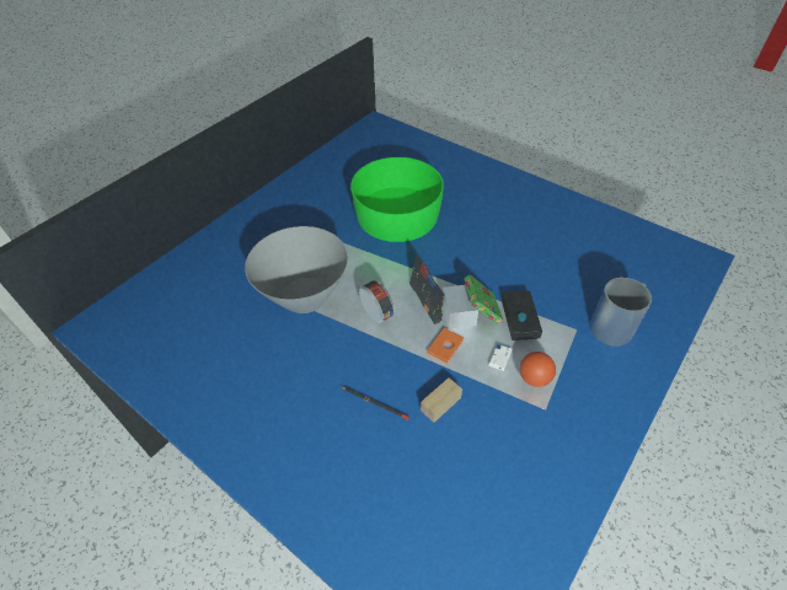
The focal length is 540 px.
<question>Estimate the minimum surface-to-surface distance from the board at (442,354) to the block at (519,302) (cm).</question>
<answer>9.7 cm</answer>
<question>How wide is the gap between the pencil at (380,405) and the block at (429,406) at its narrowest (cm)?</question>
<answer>2.5 cm</answer>
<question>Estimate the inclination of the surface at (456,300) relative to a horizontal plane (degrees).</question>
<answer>0 degrees</answer>
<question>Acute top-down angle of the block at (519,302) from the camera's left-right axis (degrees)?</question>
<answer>86 degrees</answer>
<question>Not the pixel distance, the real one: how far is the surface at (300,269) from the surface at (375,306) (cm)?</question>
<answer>22.4 cm</answer>
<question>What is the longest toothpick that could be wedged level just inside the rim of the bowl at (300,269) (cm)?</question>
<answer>20.5 cm</answer>
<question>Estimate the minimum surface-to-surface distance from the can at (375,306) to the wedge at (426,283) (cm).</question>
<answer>7.7 cm</answer>
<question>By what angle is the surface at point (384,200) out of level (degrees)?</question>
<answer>0 degrees</answer>
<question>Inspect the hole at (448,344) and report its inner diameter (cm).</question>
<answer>2.3 cm</answer>
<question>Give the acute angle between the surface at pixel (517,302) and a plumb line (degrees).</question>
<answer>90 degrees</answer>
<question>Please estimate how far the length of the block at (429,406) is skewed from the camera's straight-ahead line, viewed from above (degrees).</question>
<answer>48 degrees</answer>
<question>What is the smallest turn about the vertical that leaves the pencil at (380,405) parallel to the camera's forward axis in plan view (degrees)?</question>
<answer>61 degrees</answer>
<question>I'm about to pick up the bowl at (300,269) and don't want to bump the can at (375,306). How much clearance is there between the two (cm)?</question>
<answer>4.4 cm</answer>
